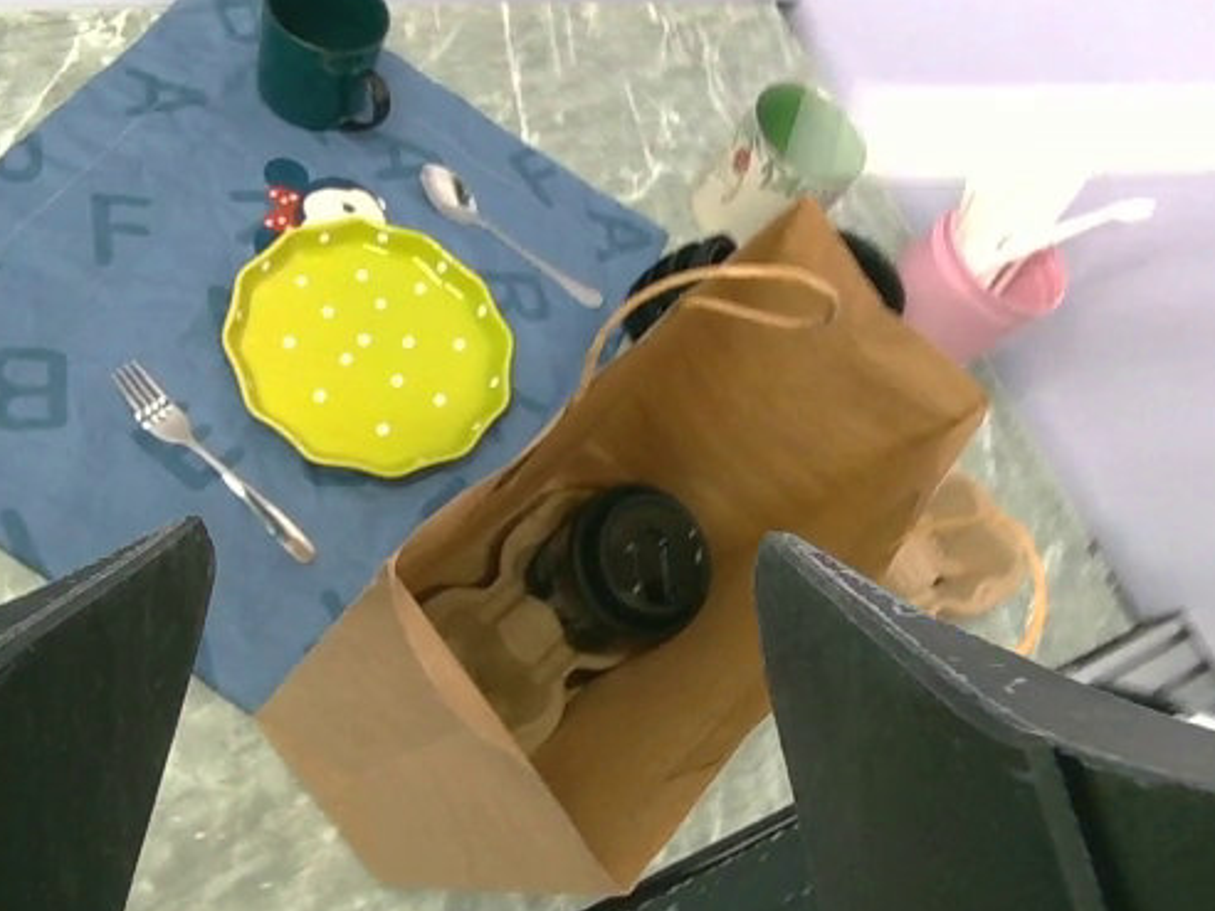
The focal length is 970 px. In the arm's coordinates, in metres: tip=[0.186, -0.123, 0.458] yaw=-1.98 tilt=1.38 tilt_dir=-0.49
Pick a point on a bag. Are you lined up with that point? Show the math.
Bag: at (781, 403)
Going straight down, the gripper lands at: (210, 824)
Gap right in the picture ≈ 0.227 m
Gap up in the picture ≈ 0.187 m
Picture right, in the arm's axes = (cos(yaw), sin(yaw)) = (cos(-1.98), sin(-1.98)) = (-0.398, -0.917)
Picture up, in the arm's axes = (-sin(yaw), cos(yaw)) = (0.917, -0.398)
Move = gap right · picture right + gap up · picture up = 0.227 · (-0.398, -0.917) + 0.187 · (0.917, -0.398) = (0.081, -0.283) m
Goal = tip + move = (0.186, -0.123) + (0.081, -0.283) = (0.267, -0.406) m
Length of the move = √(0.081² + (-0.283)²) = 0.294 m
Lined up (within 0.02 m)? 0.294 ≥ 0.02, so no
